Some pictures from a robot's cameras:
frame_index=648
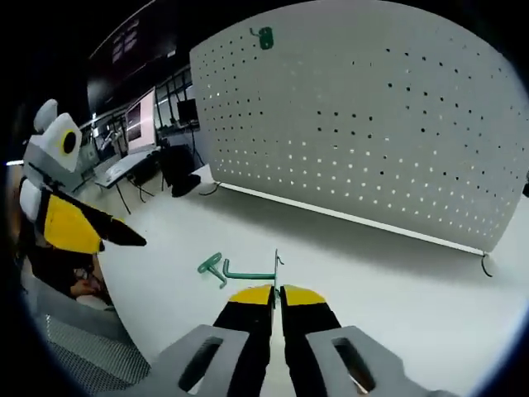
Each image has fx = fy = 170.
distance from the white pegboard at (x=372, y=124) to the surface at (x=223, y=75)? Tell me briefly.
Approximately 28 centimetres.
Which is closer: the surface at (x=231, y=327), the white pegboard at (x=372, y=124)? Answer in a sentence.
The nearer one is the surface at (x=231, y=327).
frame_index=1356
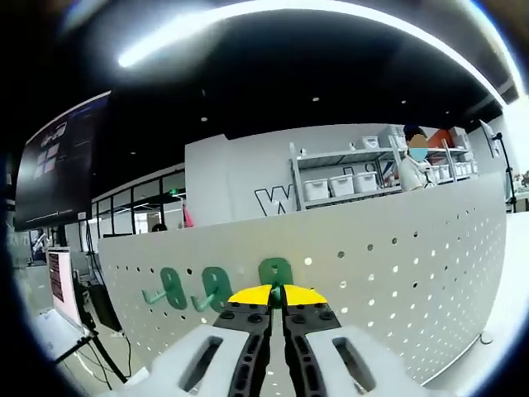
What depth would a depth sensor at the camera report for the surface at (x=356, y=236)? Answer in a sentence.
It's roughly 12 centimetres from the lens.
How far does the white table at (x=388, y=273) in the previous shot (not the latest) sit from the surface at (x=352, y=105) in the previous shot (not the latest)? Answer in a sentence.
I'd say 24 centimetres.
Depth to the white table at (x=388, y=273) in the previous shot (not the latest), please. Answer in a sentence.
That's 19 centimetres.
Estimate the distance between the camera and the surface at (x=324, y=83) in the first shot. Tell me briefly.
20 centimetres or so.
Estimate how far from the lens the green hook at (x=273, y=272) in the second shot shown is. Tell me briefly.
Approximately 13 centimetres.
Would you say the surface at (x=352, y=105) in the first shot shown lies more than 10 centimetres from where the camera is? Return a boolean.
True
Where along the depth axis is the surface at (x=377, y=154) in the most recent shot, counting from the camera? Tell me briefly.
Approximately 224 centimetres.
